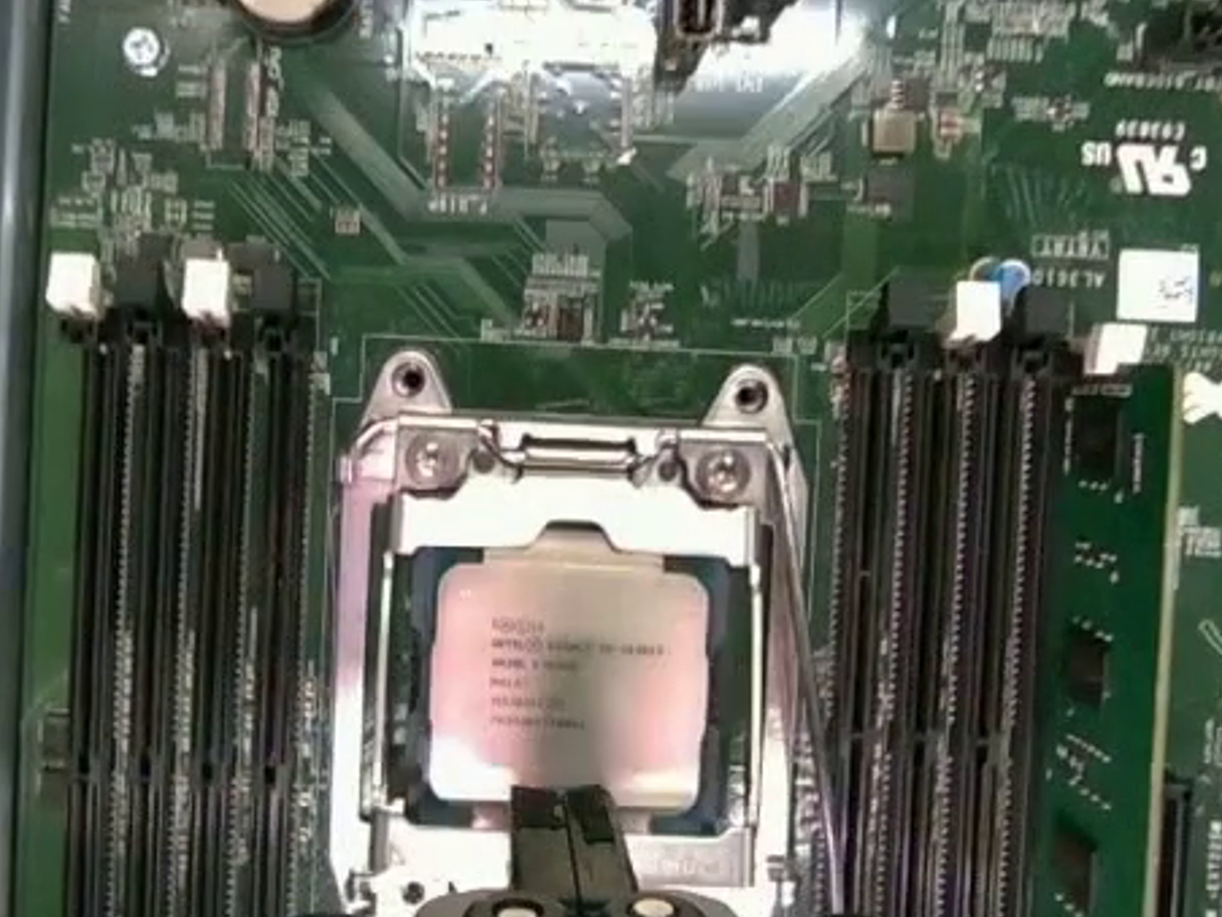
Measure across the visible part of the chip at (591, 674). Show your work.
Actual size ≈ 4.3 cm
Endpoints: (430, 668), (706, 679)
Apparent size = √((706 - 430)² + (679 - 668)²) = 276 px
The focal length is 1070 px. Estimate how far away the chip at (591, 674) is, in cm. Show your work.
Depth = focal length · actual size / apparent size = 1070 · 4.3 / 276 = 16.7 cm
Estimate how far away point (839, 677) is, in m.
0.17
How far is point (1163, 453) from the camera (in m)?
0.14
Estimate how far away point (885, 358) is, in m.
0.16
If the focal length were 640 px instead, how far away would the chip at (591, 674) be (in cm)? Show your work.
Depth = focal length · actual size / apparent size = 640 · 4.3 / 276 = 10.0 cm
